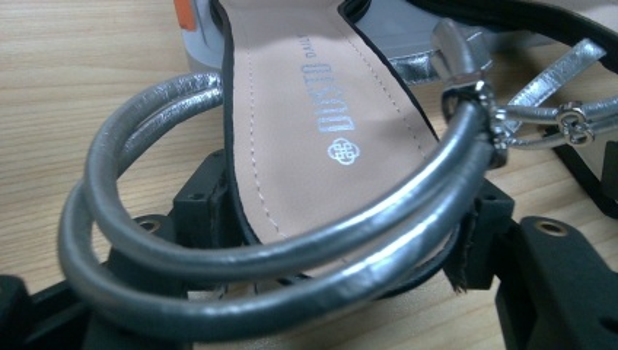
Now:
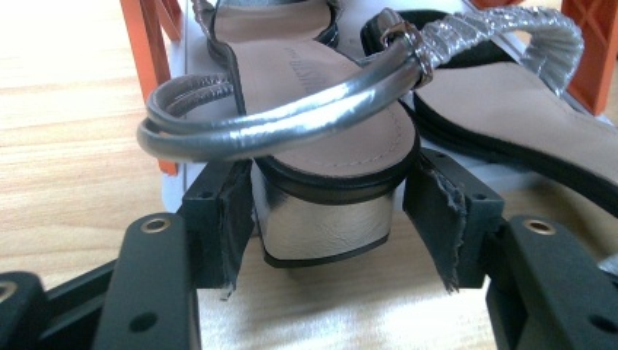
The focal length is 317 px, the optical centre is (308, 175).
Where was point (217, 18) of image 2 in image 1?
out of view
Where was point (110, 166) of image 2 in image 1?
[118, 23]
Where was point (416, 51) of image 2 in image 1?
moved
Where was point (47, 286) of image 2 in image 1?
[79, 109]
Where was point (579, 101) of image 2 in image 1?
out of view
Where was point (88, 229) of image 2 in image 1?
[108, 69]
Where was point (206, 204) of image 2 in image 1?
on the gripper
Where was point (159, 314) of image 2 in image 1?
on the gripper
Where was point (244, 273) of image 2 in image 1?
hidden
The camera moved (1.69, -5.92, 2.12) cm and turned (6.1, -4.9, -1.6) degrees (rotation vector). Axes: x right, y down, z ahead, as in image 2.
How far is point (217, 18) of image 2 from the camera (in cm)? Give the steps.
Match in image 1: out of view, so can't triangulate
Depth by eye ≈ 19.3 cm
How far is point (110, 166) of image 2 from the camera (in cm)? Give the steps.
Match in image 1: (118, 23)
Lens distortion: small
Without the rotation = (118, 23) rotated by (-6.1, 4.9, 1.6) degrees = (164, 64)
Parallax in y = 64 − 166 = -102 px
Pixels from centre = 64 − 175 = -111 px
Depth = (focal length × move down − pixels from centre × move ahead) ÷ parallax = (317 × (-5.92) − (-111) × 2.12) ÷ (-102) = (-1876.64 − (-235.32)) ÷ (-102) = -1641.32 ÷ (-102) = 16.1 cm
